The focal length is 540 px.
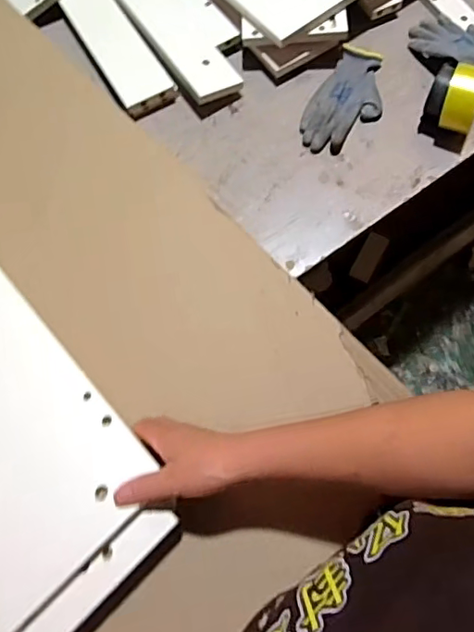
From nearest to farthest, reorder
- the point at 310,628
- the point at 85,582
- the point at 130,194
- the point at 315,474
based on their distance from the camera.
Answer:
the point at 310,628, the point at 315,474, the point at 85,582, the point at 130,194

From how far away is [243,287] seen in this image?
2.172 feet

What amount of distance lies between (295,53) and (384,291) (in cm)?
63.7

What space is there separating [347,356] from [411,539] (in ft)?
1.125

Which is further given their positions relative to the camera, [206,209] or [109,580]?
[206,209]

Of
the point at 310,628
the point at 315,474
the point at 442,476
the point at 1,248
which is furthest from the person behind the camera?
the point at 1,248

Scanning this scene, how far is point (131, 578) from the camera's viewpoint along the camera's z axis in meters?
0.557

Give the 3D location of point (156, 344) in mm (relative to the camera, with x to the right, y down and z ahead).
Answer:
(-89, 28, 632)

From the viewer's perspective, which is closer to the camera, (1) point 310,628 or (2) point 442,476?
(1) point 310,628

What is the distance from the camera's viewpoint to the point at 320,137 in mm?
756

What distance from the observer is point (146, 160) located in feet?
2.303

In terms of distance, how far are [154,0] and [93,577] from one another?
2.614ft

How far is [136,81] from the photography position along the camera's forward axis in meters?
0.796

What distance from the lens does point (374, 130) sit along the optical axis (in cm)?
77.1

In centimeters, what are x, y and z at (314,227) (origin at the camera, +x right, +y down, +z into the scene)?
(10.8, -12.6, 73.2)

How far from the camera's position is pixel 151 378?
2.029ft

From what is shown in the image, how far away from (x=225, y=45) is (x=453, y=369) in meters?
1.006

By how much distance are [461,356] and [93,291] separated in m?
1.084

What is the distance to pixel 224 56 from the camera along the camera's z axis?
79.1 cm

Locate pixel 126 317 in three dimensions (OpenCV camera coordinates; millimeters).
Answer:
(-124, -3, 635)

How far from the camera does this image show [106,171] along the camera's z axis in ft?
2.267

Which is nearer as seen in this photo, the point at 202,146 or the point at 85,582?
the point at 85,582

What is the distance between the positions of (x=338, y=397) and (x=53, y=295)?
336mm
